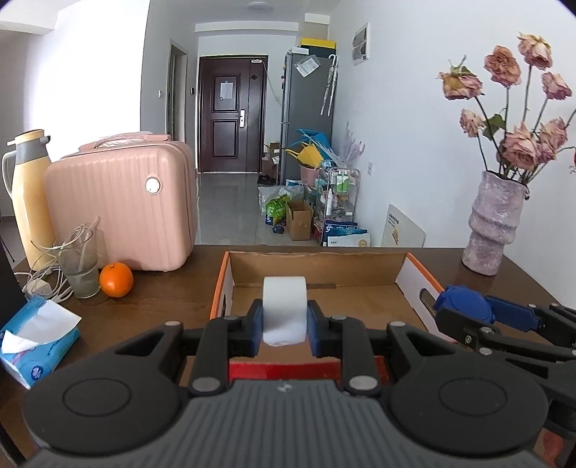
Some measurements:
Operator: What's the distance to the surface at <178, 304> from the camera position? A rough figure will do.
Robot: 40 cm
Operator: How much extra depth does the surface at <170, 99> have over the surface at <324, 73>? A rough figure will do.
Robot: 50 cm
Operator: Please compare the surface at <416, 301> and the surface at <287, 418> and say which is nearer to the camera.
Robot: The surface at <287, 418>
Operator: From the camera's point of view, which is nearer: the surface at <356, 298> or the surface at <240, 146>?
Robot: The surface at <356, 298>
